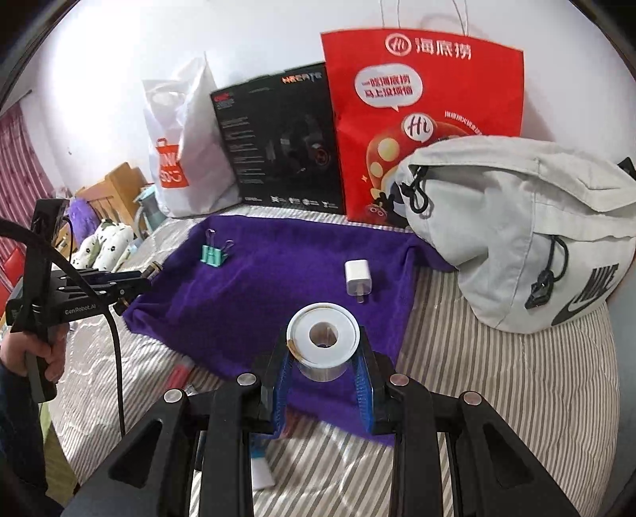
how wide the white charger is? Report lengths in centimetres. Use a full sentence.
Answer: The span of the white charger from edge to edge is 2.6 centimeters.
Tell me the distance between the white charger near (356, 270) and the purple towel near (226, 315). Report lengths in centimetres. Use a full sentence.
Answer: Taking depth into account, the white charger near (356, 270) and the purple towel near (226, 315) are 16.2 centimeters apart.
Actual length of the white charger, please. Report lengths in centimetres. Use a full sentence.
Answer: At full length, the white charger measures close to 4.6 centimeters.
